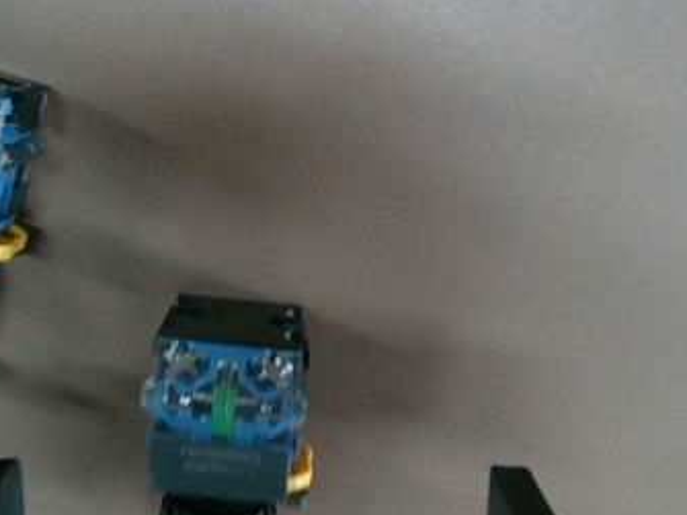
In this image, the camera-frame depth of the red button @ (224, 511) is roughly 0.189 m.
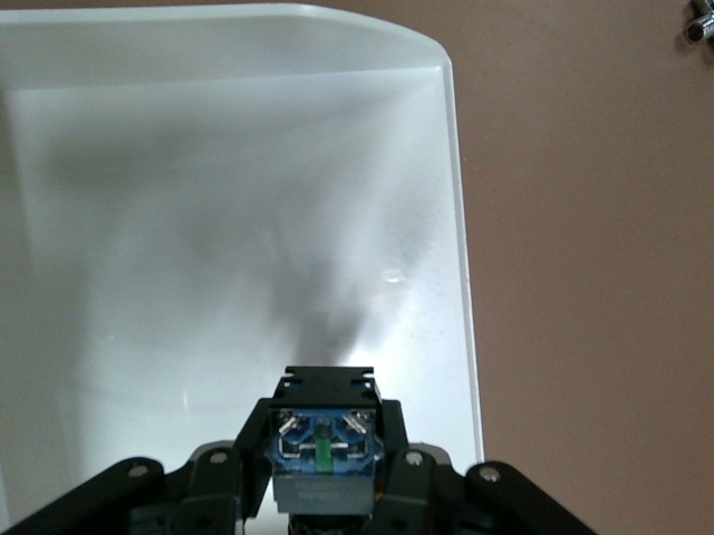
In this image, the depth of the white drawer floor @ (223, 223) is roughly 0.236 m.
